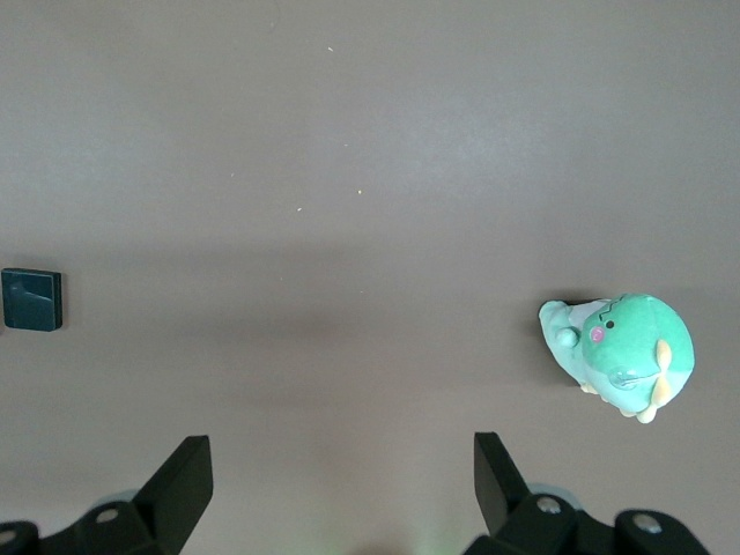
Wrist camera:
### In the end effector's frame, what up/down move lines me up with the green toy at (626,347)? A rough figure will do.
Down by 4 centimeters

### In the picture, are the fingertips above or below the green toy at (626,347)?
Below

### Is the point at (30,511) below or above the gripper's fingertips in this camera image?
Below

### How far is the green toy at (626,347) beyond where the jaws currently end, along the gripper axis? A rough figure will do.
27 centimeters

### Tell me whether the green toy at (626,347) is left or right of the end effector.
Right

